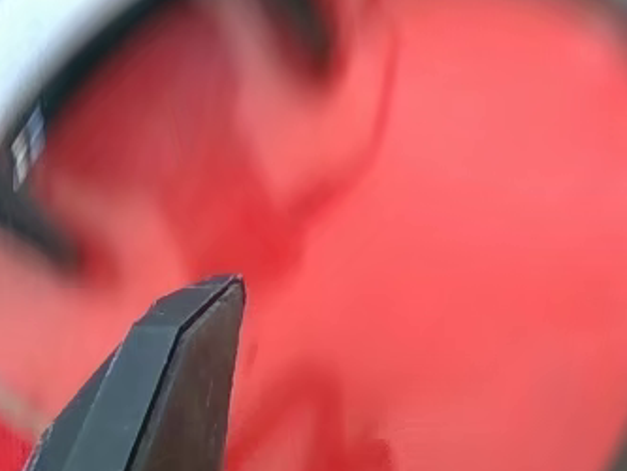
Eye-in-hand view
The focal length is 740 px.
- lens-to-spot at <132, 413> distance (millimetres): 87
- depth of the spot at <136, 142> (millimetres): 196
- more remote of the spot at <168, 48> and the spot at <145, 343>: spot at <168, 48>
